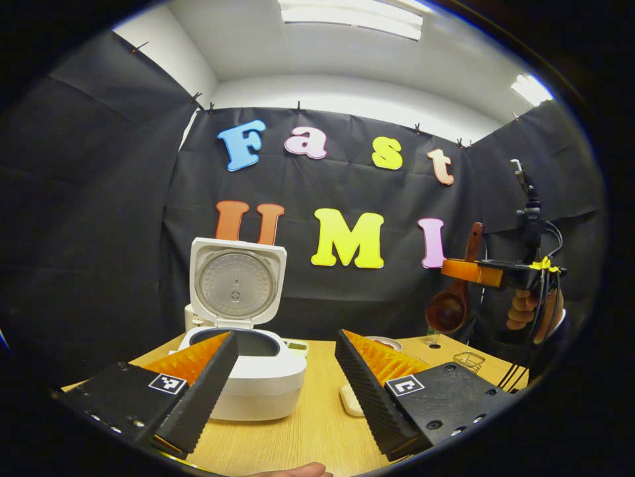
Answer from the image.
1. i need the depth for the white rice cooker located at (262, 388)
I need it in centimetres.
approx. 22.5 cm
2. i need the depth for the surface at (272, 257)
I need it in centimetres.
approx. 49.4 cm
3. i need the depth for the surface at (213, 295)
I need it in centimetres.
approx. 44.5 cm
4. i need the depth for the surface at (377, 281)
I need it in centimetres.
approx. 95.0 cm
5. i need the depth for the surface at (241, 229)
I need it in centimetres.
approx. 90.7 cm
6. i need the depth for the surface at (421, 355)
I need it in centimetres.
approx. 60.8 cm
